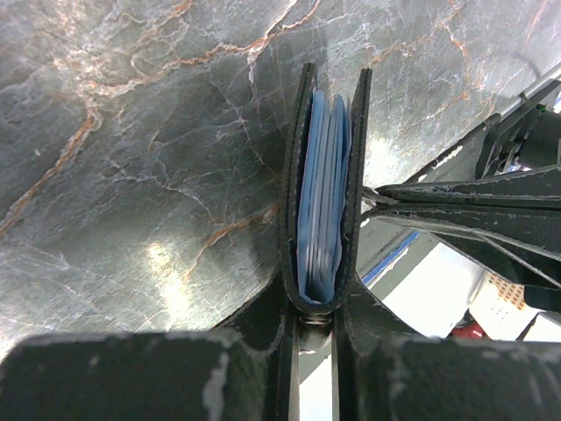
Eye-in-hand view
| depth to the point at (382,162) | 0.208 m |
| camera depth of the point at (427,142) | 0.240 m |
| depth of the point at (159,251) | 0.129 m |
| farthest of the point at (559,83) and the point at (497,145) | The point at (559,83) |
